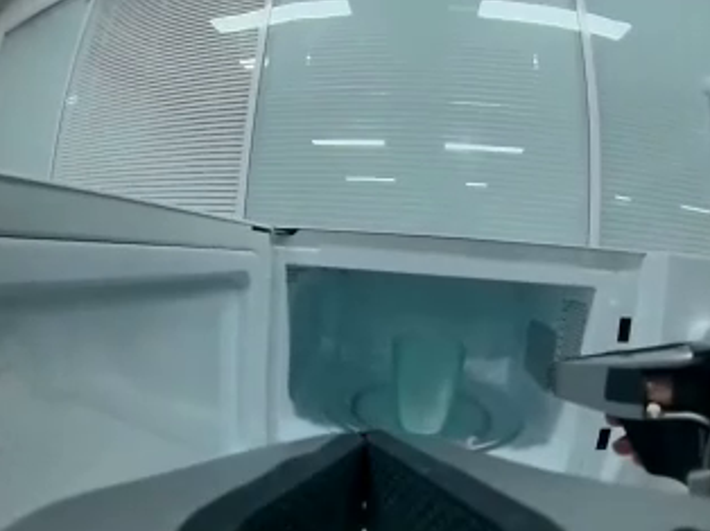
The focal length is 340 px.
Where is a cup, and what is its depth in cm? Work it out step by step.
Pixel: (433, 385)
Edges: (394, 382), (457, 382)
Span in pixels = 457 - 394 = 63 px
Physical span ~ 6.4 cm
Distance = focal length * physical span / span in pixels = 340 * 6.4 / 63 = 34.5 cm
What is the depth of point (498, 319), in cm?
31.0
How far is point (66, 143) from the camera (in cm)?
122.9
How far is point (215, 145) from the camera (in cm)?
108.1
